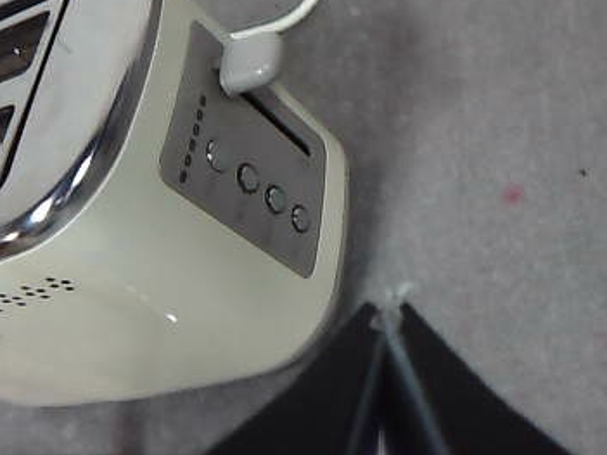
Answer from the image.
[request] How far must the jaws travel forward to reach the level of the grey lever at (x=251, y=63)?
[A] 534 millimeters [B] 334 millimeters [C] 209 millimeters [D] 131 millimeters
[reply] [C]
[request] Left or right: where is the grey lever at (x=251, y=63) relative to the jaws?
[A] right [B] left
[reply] [B]
